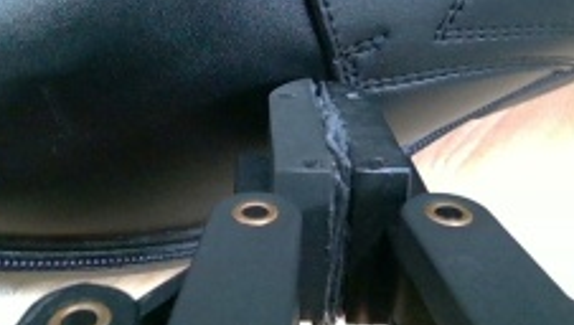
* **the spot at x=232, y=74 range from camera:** 4 inches.
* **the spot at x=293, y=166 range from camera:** 3 inches.
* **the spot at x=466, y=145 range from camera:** 7 inches.
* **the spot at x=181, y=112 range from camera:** 4 inches.
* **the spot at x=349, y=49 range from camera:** 4 inches.
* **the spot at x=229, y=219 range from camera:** 3 inches.
